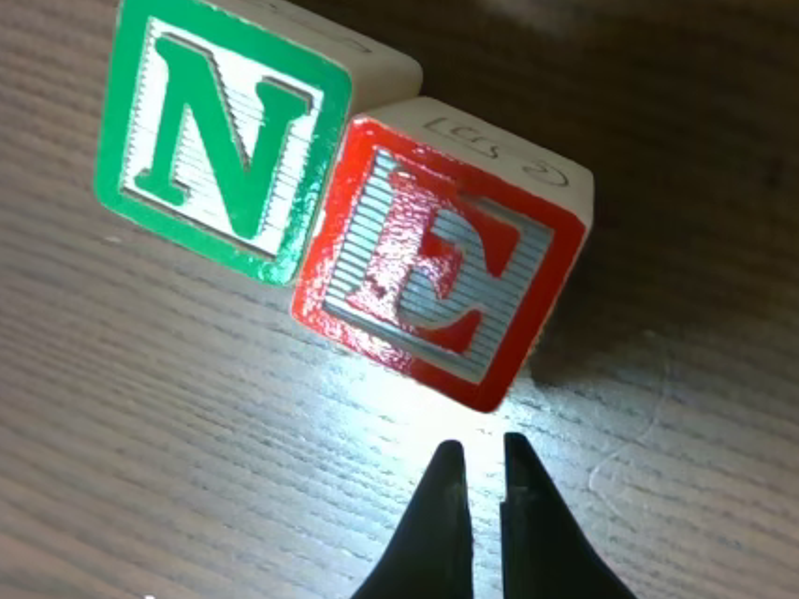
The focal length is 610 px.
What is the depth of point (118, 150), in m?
0.075
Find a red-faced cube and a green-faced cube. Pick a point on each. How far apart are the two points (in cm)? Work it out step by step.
Red-faced cube: at (457, 210), depth ≈ 6.9 cm
Green-faced cube: at (244, 75), depth ≈ 7.0 cm
Difference in the image plane ≈ 2.9 cm
Depth difference = 7.0 − 6.9 = 0.1 cm
Straight-line distance = √(difference in the image plane² + depth difference²) = √(2.9² + 0.1²) = 2.9 cm
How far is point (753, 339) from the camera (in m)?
0.098
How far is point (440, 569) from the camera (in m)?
0.059
